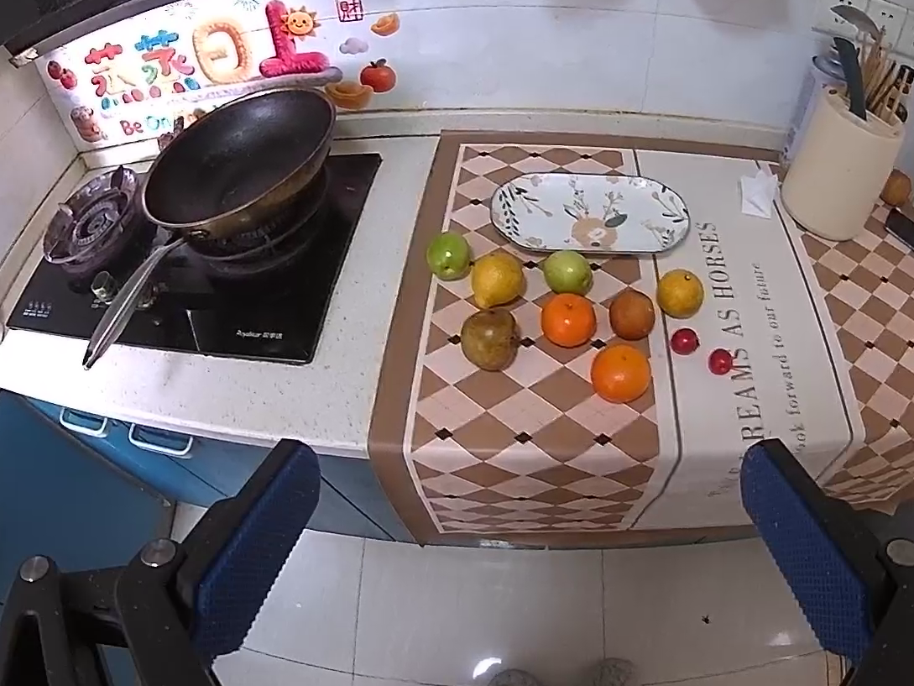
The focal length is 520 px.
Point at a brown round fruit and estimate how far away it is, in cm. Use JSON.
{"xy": [633, 310], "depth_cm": 56.9}
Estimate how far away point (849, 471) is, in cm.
56.2
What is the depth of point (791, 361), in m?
0.574
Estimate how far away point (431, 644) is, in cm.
97.3
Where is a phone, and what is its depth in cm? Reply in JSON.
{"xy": [912, 234], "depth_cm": 71.2}
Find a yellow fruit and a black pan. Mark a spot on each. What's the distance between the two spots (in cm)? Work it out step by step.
Yellow fruit: at (498, 276), depth ≈ 59.0 cm
Black pan: at (227, 174), depth ≈ 68.6 cm
Gap across the image ≈ 46.1 cm
Depth gap = 68.6 − 59.0 = 9.6 cm
Distance = √(gap across the image² + depth gap²) = √(46.1² + 9.6²) = 47.1 cm
